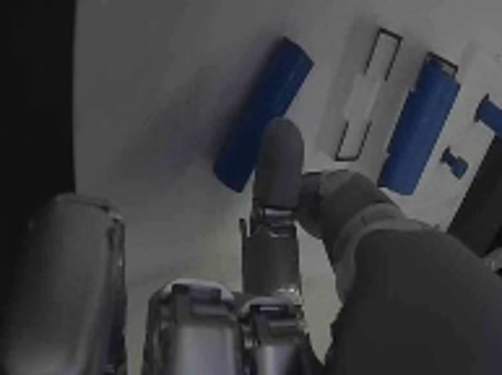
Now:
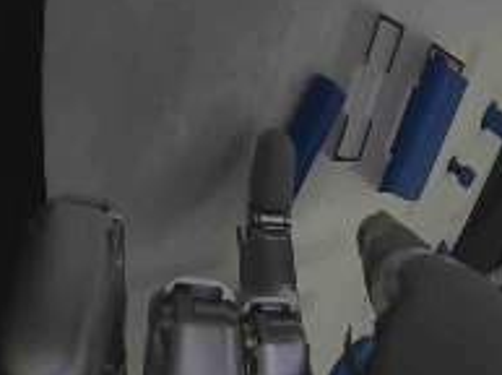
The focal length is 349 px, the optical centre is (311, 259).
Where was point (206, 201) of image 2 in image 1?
[219, 196]
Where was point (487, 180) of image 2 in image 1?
[479, 170]
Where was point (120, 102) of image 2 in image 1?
[144, 111]
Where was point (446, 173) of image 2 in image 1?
[439, 163]
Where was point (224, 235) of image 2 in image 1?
[234, 226]
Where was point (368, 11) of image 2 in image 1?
[368, 26]
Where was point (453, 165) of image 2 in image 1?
[447, 156]
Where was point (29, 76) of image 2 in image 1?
[61, 89]
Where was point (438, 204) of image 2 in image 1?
[431, 193]
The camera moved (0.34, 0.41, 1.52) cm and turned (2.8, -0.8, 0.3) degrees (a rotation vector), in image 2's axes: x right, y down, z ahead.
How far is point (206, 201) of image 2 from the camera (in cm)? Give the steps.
Match in image 1: (219, 196)
Lens distortion: too large to triangulate
Estimated depth ≈ 13.9 cm
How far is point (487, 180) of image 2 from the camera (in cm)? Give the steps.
Match in image 1: (479, 170)
Lens distortion: too large to triangulate
Estimated depth ≈ 36.0 cm
